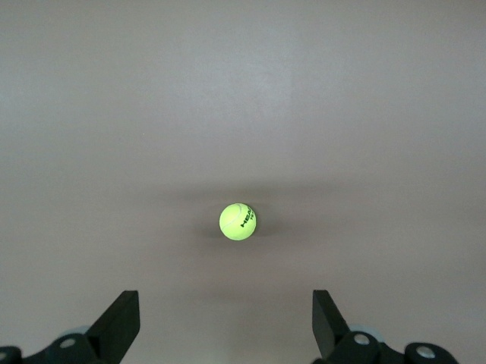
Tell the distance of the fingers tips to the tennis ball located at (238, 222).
31.6 cm
